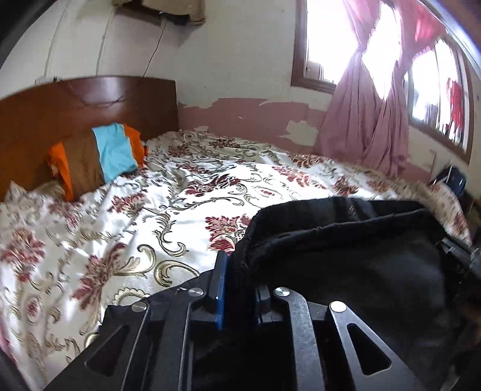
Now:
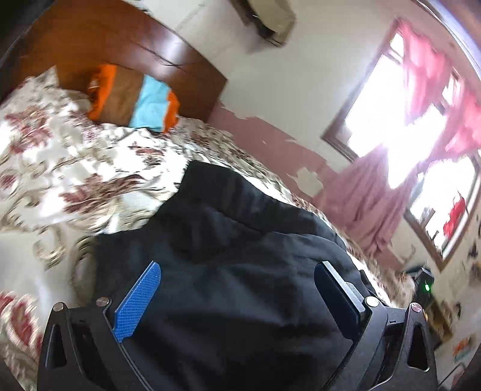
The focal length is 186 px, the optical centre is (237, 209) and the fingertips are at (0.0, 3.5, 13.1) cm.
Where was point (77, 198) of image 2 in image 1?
[86, 291]
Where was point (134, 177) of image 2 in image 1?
[116, 249]
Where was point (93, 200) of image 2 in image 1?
[97, 287]
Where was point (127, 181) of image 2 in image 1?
[112, 255]
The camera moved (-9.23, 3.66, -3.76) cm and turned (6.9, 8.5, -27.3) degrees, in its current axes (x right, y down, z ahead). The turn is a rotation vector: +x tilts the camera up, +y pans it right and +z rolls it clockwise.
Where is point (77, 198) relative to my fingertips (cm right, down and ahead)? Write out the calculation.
Match in image 1: (86, 291)
Lens distortion: too large to triangulate
Depth ≈ 20.0 cm
Right of the camera ≈ -23.8 cm
Down from the camera ≈ -1.6 cm
From the fingertips = (right, down, depth) − fingertips = (-23.8, -1.6, 20.0) − (0.0, 3.5, 13.1) = (-23.8, -5.1, 6.9) cm
Between the fingers? no
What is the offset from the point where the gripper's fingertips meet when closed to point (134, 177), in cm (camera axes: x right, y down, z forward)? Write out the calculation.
Match in image 1: (116, 249)
Lens distortion: too large to triangulate
Depth ≈ 26.5 cm
Right of the camera ≈ -16.5 cm
Down from the camera ≈ -5.1 cm
From the fingertips = (right, down, depth) − fingertips = (-16.5, -5.1, 26.5) − (0.0, 3.5, 13.1) = (-16.5, -8.6, 13.4) cm
Between the fingers? no
